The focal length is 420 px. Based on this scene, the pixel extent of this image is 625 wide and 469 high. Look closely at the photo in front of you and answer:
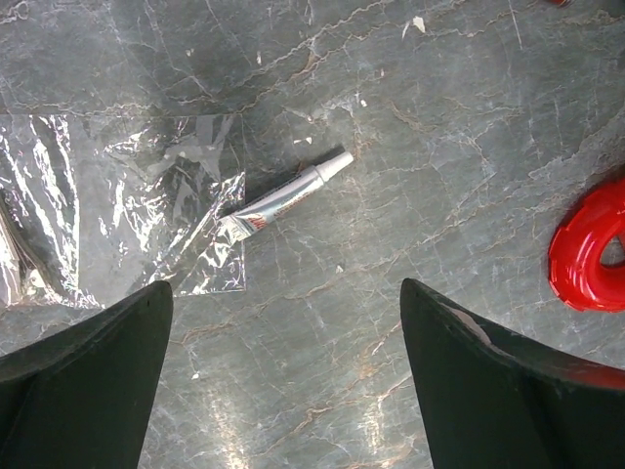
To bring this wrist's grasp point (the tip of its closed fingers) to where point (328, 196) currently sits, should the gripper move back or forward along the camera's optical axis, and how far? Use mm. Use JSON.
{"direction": "forward", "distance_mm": 72}

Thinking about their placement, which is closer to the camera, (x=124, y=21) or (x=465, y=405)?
(x=465, y=405)

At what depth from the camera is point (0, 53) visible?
6.54 inches

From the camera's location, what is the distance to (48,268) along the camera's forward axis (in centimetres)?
20.4

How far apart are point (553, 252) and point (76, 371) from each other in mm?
263

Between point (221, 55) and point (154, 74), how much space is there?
30mm

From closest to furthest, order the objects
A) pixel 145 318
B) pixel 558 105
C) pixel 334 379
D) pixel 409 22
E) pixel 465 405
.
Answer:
pixel 465 405 < pixel 145 318 < pixel 409 22 < pixel 558 105 < pixel 334 379

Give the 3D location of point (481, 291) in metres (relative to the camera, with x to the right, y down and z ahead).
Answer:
(0.104, 0.035, 0.265)

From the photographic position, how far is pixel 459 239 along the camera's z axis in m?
0.247

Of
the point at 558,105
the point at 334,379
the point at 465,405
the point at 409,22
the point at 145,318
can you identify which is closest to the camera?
the point at 465,405

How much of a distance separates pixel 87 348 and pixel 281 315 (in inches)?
6.39

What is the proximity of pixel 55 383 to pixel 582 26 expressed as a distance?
26.0 centimetres

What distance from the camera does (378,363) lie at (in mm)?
271

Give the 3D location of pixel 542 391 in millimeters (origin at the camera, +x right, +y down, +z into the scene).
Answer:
(36, 25, 68)

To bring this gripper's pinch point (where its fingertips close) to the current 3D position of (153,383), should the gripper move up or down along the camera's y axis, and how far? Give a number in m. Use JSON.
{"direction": "down", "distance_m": 0.026}

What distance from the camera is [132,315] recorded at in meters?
0.108

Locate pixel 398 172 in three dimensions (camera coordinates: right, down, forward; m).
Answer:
(0.045, -0.032, 0.223)

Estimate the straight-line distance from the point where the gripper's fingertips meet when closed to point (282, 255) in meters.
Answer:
0.080

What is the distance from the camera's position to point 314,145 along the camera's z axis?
0.683ft

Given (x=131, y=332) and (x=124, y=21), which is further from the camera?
(x=124, y=21)

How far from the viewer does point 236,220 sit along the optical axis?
0.692 ft

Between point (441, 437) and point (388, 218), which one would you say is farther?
point (388, 218)

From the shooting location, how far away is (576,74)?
222 mm

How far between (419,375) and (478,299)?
155 millimetres

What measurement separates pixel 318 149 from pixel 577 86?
139mm

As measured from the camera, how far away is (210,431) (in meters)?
0.267

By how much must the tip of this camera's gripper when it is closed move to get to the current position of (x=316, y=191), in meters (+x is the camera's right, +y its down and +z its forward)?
(0.012, -0.041, 0.069)
